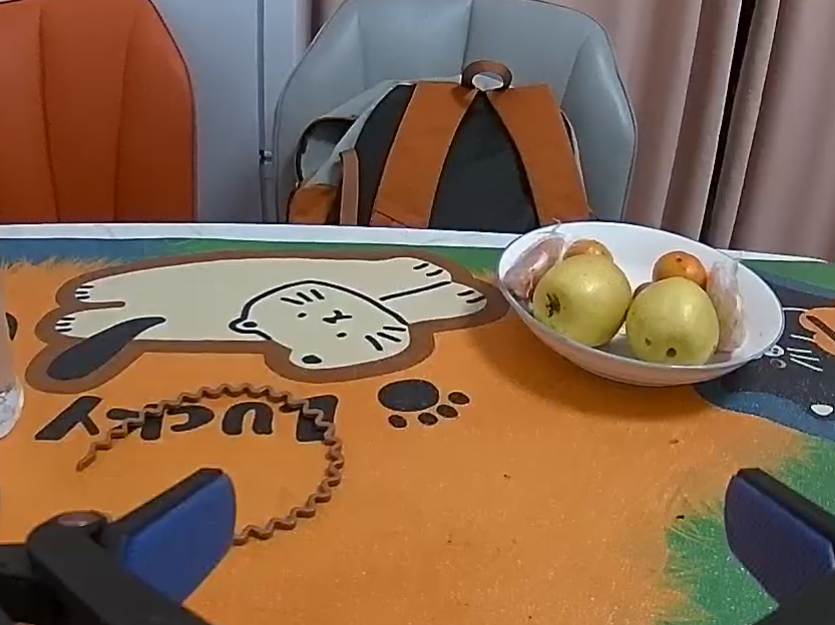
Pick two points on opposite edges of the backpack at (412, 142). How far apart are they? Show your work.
True size ≈ 34.8 cm
Endpoints: (301, 138), (576, 150)
Apparent size = √((576 - 301)² + (150 - 138)²) = 275 px
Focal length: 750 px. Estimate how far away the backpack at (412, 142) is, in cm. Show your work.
Depth = focal length · true size / apparent size = 750 · 34.8 / 275 = 94.9 cm
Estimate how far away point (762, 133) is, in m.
1.764
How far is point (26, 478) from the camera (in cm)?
34.6
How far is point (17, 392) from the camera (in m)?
0.386
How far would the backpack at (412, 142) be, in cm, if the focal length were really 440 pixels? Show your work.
Depth = focal length · true size / apparent size = 440 · 34.8 / 275 = 55.7 cm
